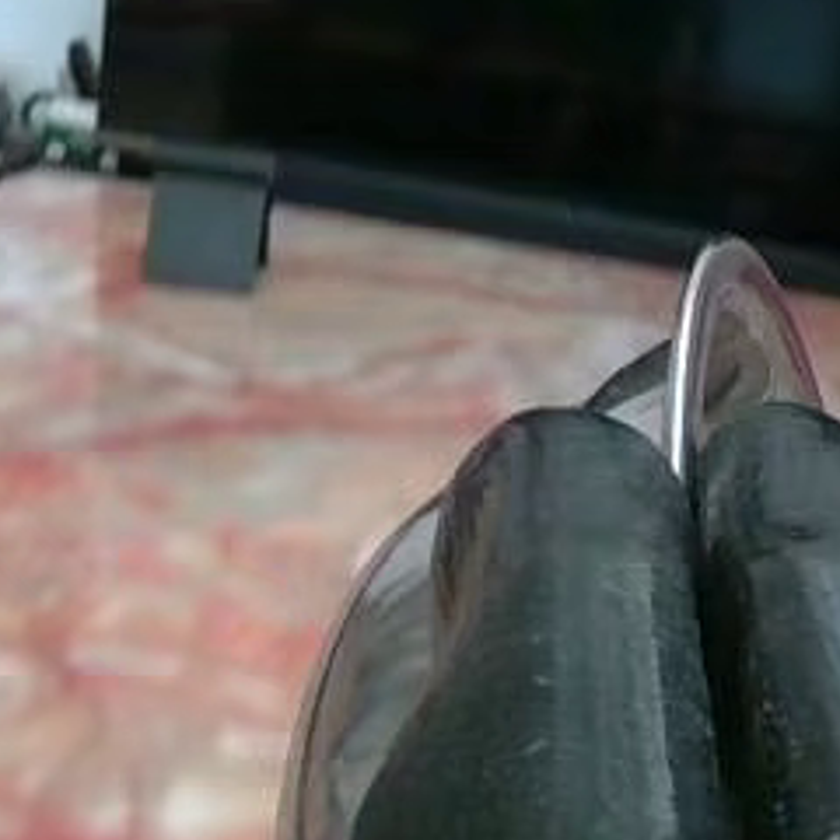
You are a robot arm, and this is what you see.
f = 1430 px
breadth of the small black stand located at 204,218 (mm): 65
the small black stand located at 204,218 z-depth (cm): 82.2
